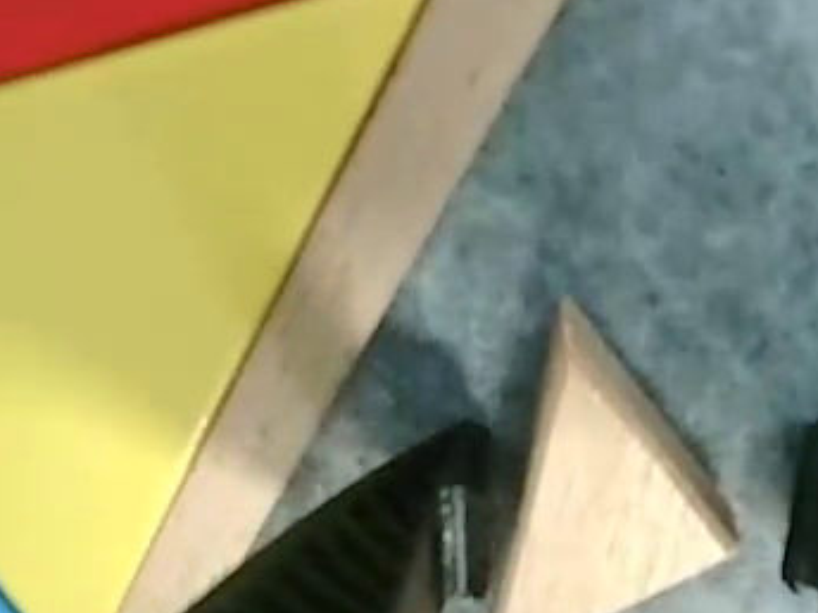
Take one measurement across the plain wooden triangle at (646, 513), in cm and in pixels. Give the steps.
Actual span ~ 2.4 cm
Endpoints: (525, 485), (735, 535)
Span in pixels = sqrt((735 - 525)**2 + (535 - 485)**2) = 216 px
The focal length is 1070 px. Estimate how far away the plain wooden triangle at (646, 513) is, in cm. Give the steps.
Distance = focal length * actual span / span in pixels = 1070 * 2.4 / 216 = 11.9 cm
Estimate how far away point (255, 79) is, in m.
0.088
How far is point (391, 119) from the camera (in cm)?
9.0
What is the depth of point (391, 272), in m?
0.098
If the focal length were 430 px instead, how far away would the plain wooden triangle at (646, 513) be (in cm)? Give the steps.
Distance = focal length * actual span / span in pixels = 430 * 2.4 / 216 = 4.8 cm
